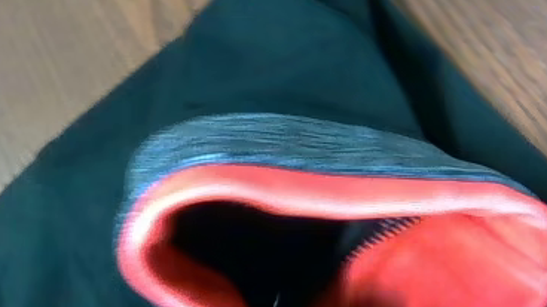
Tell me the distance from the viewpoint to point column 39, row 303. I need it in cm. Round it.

~14 centimetres

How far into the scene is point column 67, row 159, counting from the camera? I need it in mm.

~158 millimetres

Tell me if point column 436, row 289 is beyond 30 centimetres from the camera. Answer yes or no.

no

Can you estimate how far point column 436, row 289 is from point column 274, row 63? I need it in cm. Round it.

~8 centimetres

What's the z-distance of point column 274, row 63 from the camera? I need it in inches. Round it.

~6 inches

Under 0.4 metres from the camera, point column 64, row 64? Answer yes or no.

yes

